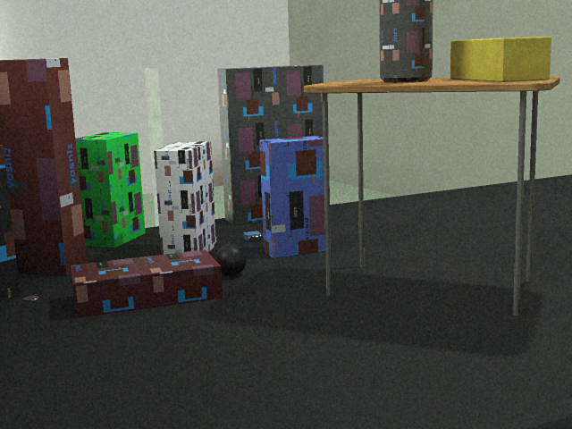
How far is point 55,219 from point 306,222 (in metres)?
0.356

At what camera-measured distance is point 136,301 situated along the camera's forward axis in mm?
894

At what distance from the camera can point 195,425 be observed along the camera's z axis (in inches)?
24.07

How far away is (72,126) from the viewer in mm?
1050

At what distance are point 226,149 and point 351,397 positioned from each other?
72.8 centimetres

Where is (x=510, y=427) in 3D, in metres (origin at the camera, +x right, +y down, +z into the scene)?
(0.178, 0.169, 0.591)

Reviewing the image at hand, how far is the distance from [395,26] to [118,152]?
527 mm

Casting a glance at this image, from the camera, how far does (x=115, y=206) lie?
1.187m

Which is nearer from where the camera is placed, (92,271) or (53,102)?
(92,271)

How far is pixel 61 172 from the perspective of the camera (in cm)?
102.5

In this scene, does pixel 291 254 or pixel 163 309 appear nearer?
pixel 163 309

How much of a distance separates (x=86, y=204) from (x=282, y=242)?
0.331m

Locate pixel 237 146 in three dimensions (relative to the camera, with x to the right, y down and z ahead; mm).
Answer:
(-84, -118, 1293)

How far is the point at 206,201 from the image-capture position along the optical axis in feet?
3.719

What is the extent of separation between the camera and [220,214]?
15.932ft

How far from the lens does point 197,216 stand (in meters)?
1.089

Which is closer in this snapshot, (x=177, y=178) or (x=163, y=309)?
(x=163, y=309)
